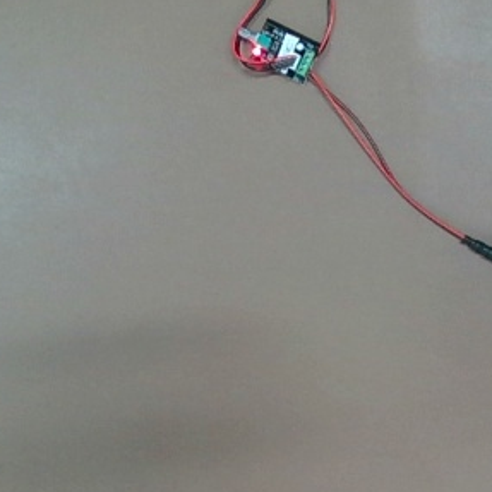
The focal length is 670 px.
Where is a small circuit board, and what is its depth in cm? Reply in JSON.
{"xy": [283, 43], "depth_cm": 53.9}
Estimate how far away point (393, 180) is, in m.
0.57
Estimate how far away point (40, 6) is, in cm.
54.7
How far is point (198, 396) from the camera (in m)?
0.61
